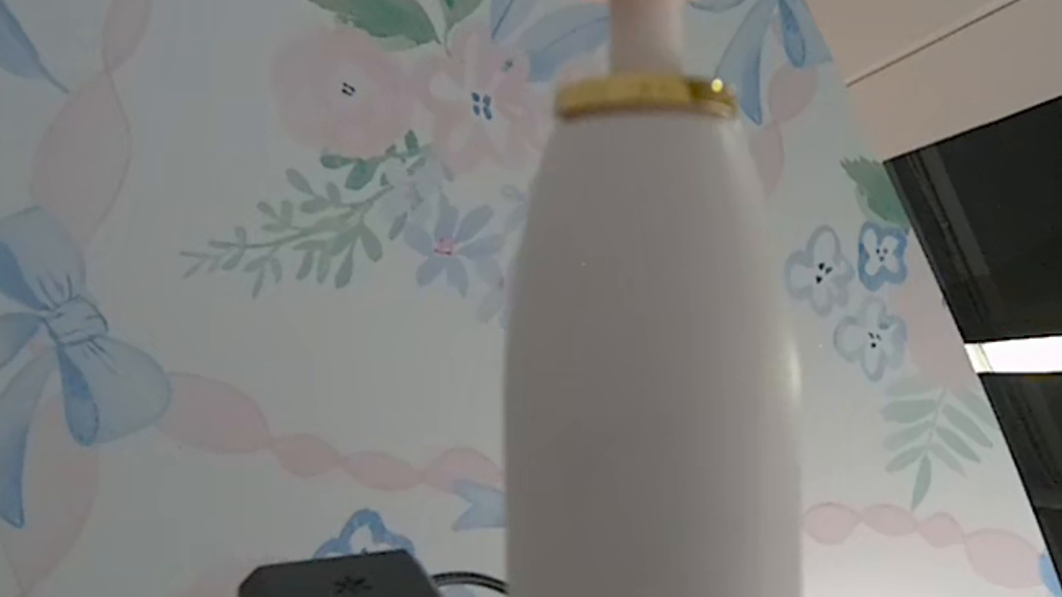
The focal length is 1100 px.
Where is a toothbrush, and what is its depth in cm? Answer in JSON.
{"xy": [648, 388], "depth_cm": 7.3}
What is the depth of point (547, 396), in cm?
7.5
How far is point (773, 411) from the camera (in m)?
0.077
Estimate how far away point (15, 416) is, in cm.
64.6
